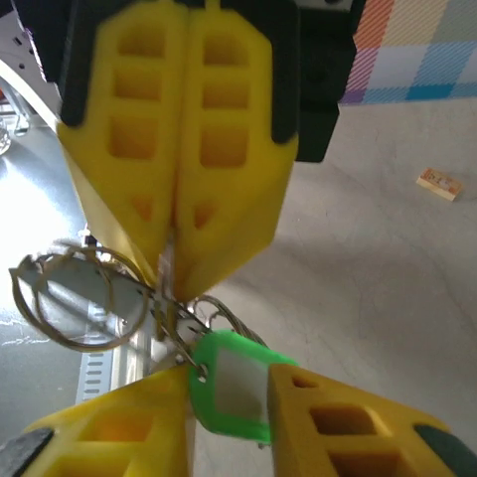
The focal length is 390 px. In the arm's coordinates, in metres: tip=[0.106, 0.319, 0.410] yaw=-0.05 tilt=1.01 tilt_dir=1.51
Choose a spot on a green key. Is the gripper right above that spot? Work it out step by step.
Green key: at (229, 378)
Spot straight below the gripper: (232, 387)
Error right in the image ≈ 0.000 m
Error up in the image ≈ 0.001 m
Image right, in the arm's axes = (cos(yaw), sin(yaw)) = (cos(-0.05), sin(-0.05)) = (0.999, -0.050)
Image up, in the arm's axes = (-sin(yaw), cos(yaw)) = (0.050, 0.999)
Move = error right × image right + error up × image up = 0.000 × (0.999, -0.050) + 0.001 × (0.050, 0.999) = (0.000, 0.001) m
Target = tip + move = (0.106, 0.319) + (0.000, 0.001) = (0.106, 0.320) m
Distance to move = √(0.000² + 0.001²) = 0.001 m
Lined up (within 0.02 m)? 0.001 < 0.02, so yes
